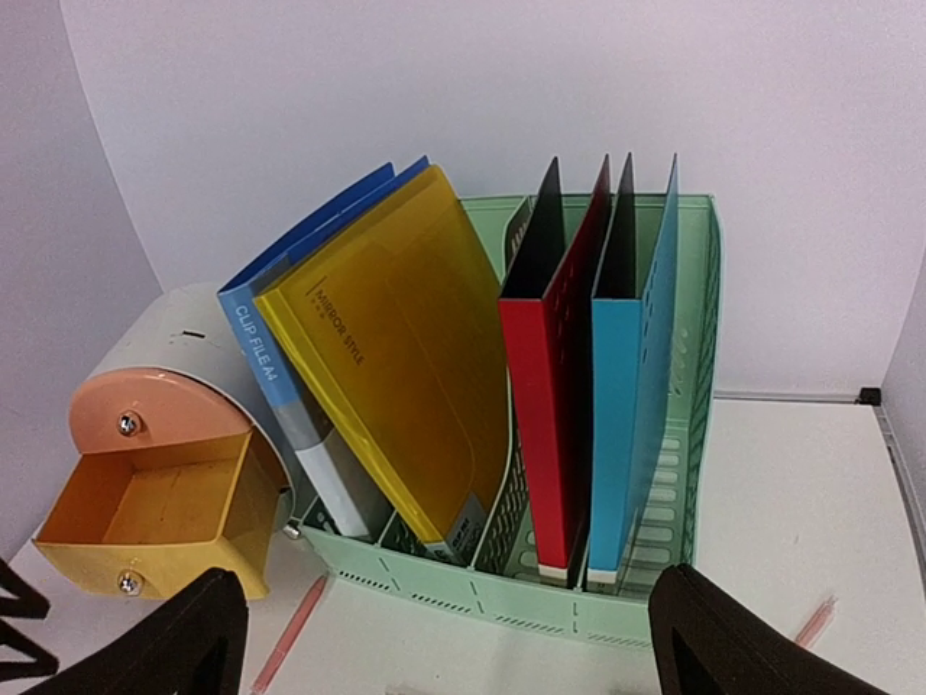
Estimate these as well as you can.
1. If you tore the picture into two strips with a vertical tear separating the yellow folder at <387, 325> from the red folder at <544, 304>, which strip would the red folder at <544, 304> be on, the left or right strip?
right
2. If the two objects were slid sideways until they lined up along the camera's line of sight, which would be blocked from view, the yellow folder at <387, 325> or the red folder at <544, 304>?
the yellow folder
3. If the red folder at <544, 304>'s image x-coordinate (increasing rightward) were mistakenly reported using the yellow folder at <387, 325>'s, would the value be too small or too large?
too small
